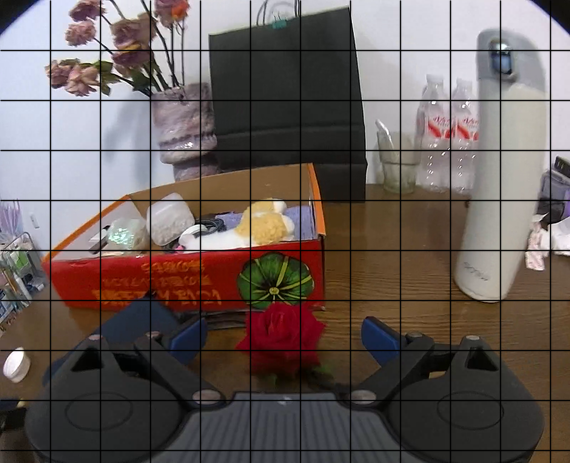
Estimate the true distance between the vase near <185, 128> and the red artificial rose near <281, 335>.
418mm

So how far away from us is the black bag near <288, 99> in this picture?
361mm

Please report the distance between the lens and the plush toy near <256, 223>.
243mm

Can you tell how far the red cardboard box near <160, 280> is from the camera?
202mm

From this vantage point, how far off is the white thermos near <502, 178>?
138mm

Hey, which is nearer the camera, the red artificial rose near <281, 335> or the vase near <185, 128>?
The red artificial rose

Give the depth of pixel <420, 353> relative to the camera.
75mm

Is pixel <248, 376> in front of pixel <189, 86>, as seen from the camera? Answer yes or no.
Yes

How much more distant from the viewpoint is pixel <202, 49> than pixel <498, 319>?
238mm

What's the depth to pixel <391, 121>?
428mm

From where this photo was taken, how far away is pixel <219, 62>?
348mm

